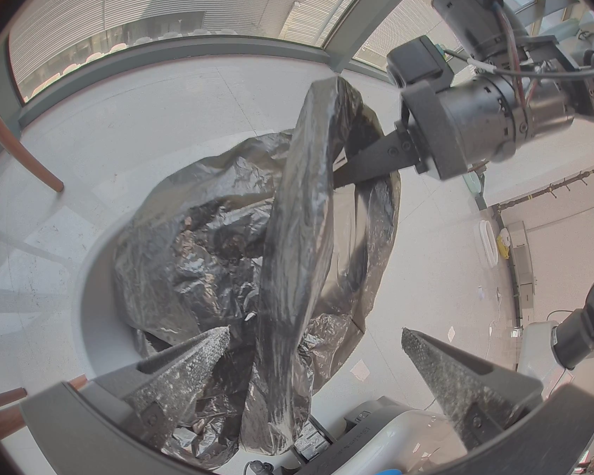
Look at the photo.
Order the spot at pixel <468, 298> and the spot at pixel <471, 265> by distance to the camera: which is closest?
spot at pixel <468, 298>
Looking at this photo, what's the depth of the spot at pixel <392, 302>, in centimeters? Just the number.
53.7
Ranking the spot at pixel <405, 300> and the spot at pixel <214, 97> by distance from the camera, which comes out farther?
spot at pixel <405, 300>
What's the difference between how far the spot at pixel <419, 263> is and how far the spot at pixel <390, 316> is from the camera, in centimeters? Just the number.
12.6
